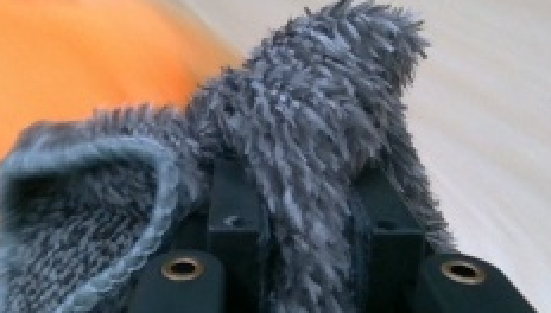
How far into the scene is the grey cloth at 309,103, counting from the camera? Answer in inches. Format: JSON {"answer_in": 3.4}
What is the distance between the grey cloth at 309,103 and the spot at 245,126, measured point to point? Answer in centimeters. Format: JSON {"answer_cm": 1.2}
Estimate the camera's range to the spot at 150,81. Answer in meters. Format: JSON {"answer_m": 0.136}
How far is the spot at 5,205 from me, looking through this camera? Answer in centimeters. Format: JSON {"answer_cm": 9.9}
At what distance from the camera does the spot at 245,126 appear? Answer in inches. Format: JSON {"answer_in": 3.4}
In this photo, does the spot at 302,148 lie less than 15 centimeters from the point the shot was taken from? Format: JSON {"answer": true}
